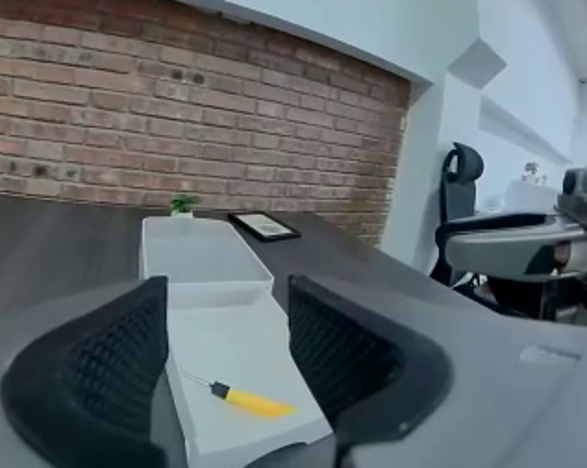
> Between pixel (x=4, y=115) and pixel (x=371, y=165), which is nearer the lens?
pixel (x=4, y=115)
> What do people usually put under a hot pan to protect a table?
A trivet or heat mat
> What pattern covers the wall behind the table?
Rows of reddish-brown bricks
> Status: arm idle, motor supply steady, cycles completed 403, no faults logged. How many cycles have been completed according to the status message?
403 cycles
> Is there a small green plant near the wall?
Yes, there is a small green plant at the back of the table.
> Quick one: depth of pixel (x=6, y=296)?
12.0 in
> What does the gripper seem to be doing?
It seems to be picking up or putting down a yellow-handled tool in a white tray.
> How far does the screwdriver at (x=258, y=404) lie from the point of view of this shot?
12.3 in
